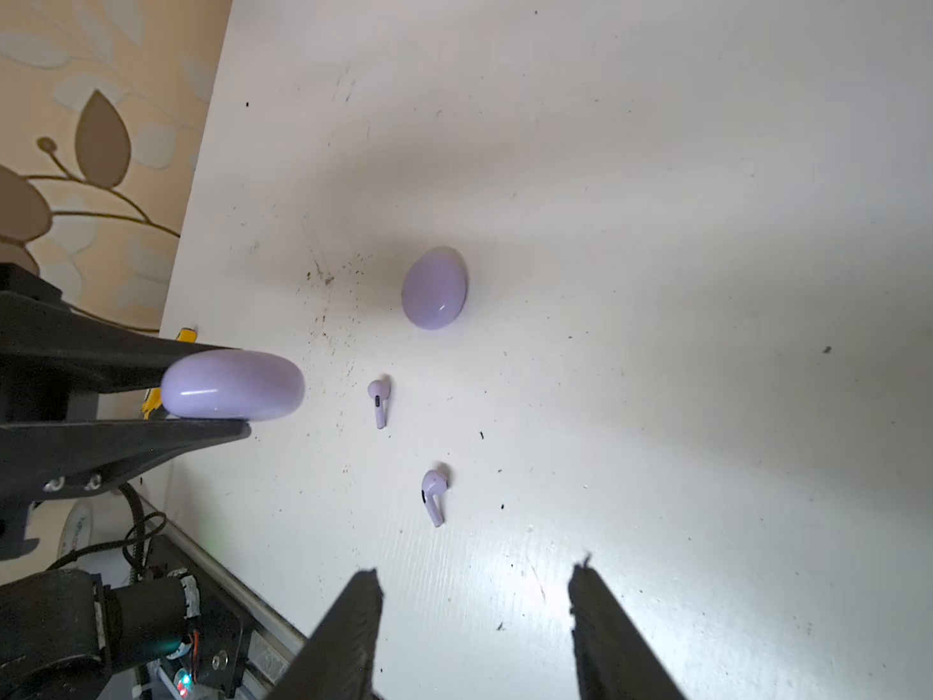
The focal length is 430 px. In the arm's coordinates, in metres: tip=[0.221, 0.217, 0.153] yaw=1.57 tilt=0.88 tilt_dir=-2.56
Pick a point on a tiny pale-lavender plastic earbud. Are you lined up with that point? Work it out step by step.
Tiny pale-lavender plastic earbud: pixel (435, 484)
Spot straight below the gripper: (630, 520)
Offset right in the image ≈ -0.117 m
Offset up in the image ≈ 0.014 m
Image right, in the arm's axes = (cos(yaw), sin(yaw)) = (cos(1.57), sin(1.57)) = (0.001, 1.000)
Image up, in the arm's axes = (-sin(yaw), cos(yaw)) = (-1.000, 0.001)
Move = offset right · image right + offset up · image up = -0.117 · (0.001, 1.000) + 0.014 · (-1.000, 0.001) = (-0.014, -0.117) m
Goal = tip + move = (0.221, 0.217) + (-0.014, -0.117) = (0.207, 0.100) m
Distance to move = √((-0.014)² + (-0.117)²) = 0.118 m
Lined up (within 0.02 m)? 0.118 ≥ 0.02, so no
